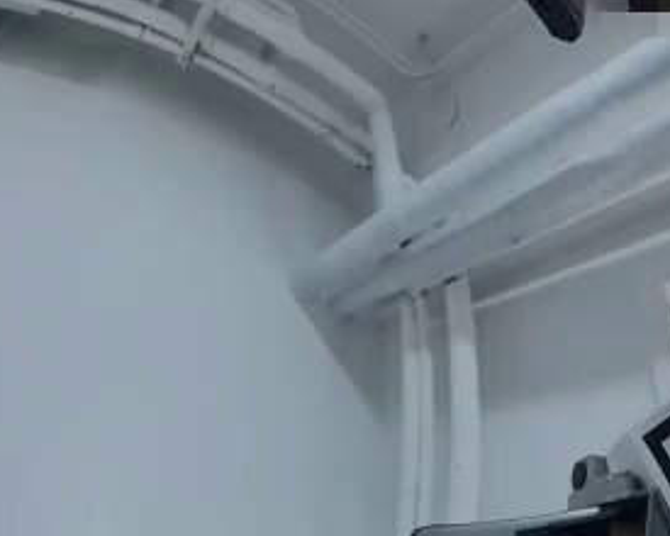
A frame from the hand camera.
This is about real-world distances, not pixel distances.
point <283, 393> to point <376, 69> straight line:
1.8 meters
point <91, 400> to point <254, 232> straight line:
0.9 meters
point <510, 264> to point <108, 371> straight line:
1.5 meters
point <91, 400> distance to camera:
0.8 meters
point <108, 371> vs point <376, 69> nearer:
point <108, 371>
